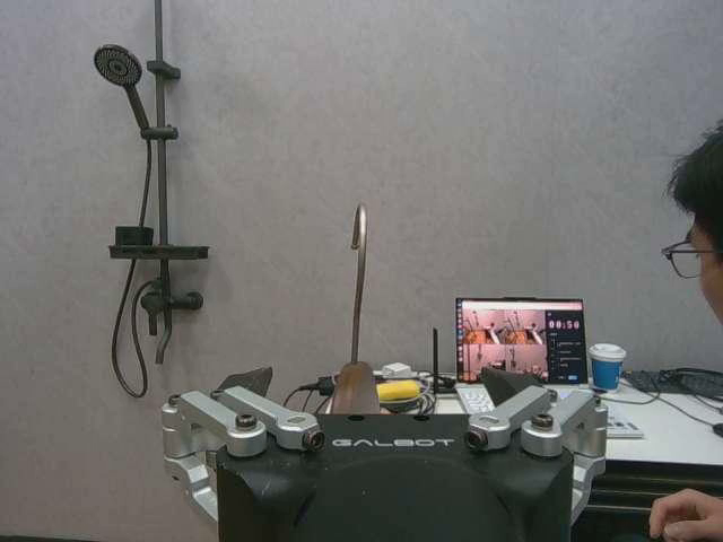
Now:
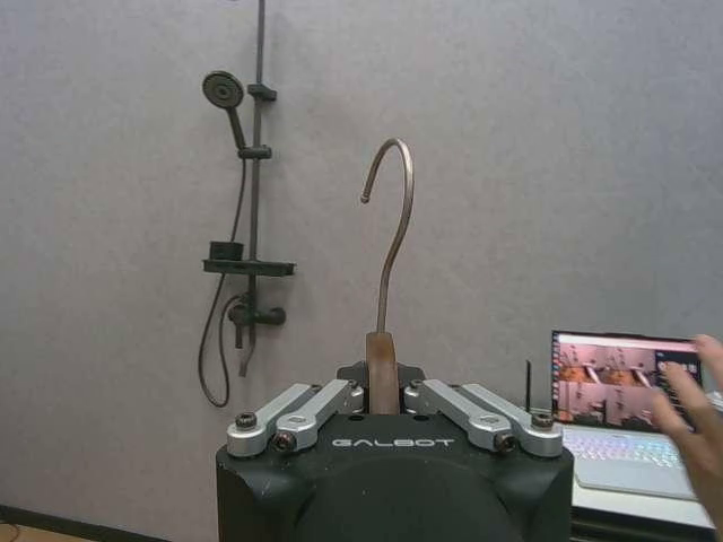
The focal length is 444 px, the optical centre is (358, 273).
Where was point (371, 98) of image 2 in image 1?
[277, 77]
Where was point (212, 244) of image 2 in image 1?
[119, 229]
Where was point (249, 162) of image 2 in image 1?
[153, 142]
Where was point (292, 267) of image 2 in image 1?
[206, 250]
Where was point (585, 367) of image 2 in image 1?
[486, 330]
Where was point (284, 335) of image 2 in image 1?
[200, 320]
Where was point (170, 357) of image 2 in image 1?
[80, 350]
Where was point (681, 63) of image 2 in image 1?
[561, 48]
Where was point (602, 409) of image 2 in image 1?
[502, 367]
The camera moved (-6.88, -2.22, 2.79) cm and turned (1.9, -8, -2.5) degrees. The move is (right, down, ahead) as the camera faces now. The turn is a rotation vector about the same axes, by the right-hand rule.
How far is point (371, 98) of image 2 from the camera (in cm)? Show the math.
Match in image 1: (277, 77)
Lens distortion: small
With the camera's turn undone = (277, 77) rotated by (-1.9, 8, 2.5) degrees = (349, 95)
Shift in x = 349 - 371 = -22 px
Pixels from centre = 349 - 358 = -9 px
Depth = (focal length × move right - pixels from centre × move ahead) / shift = (444 × (-6.88) - (-9) × 2.79) / (-22) = (-3054.72 - (-25.11)) / (-22) = -3029.61 / (-22) = 137.7 cm
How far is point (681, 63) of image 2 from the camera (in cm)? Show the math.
Match in image 1: (561, 48)
Lens distortion: small
With the camera's turn undone = (561, 48) rotated by (-1.9, 8, 2.5) degrees = (648, 60)
Shift in x = 648 - 681 = -33 px
Pixels from centre = 648 - 358 = 290 px
Depth = (focal length × move right - pixels from centre × move ahead) / shift = (444 × (-6.88) - 290 × 2.79) / (-33) = (-3054.72 - 809.1) / (-33) = -3863.82 / (-33) = 117.1 cm
